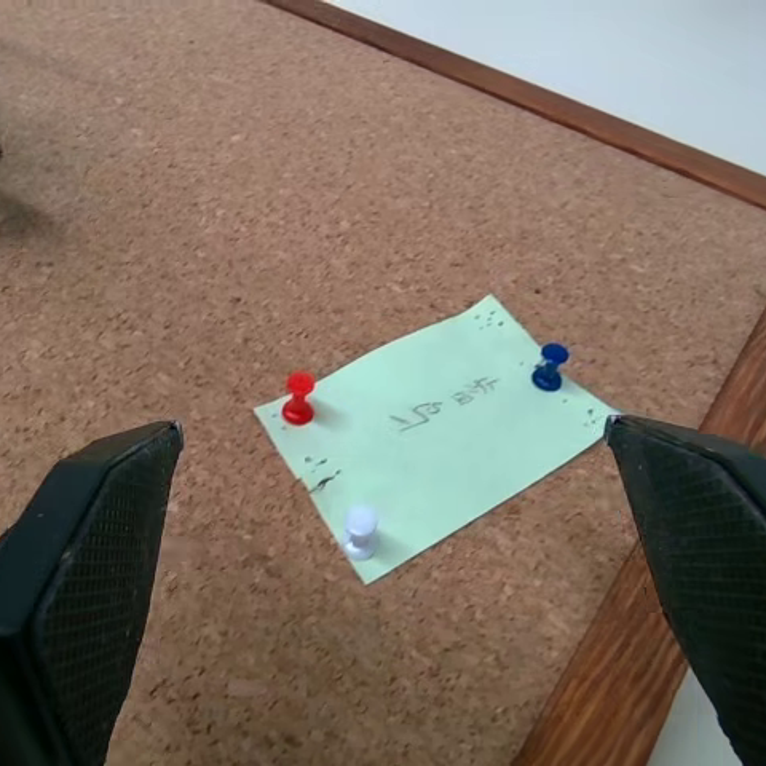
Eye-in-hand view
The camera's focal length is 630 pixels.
Could you tell me whether the green note located at (436, 430) would fit into a gap 4 cm wide?
no

Please determine how far apart the green note located at (436, 430) and the white pushpin located at (359, 530) are.
about 4 cm

